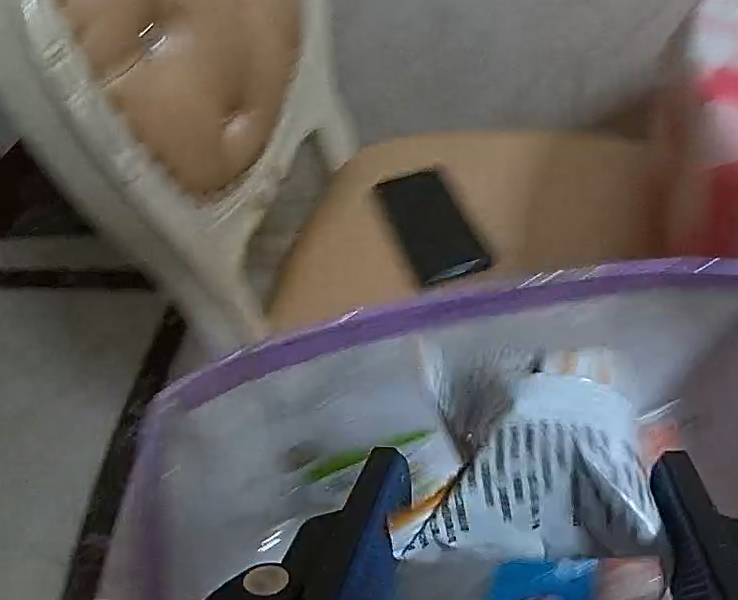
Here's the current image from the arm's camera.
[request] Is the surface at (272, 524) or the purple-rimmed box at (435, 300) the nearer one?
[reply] The purple-rimmed box at (435, 300)
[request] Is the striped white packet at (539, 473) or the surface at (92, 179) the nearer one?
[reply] The striped white packet at (539, 473)
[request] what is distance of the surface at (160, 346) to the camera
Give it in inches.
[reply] 50.2in
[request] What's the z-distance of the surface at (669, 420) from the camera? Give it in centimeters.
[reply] 25.0cm
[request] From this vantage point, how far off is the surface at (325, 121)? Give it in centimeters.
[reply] 75.4cm
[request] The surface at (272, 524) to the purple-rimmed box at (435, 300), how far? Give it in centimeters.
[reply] 11.7cm
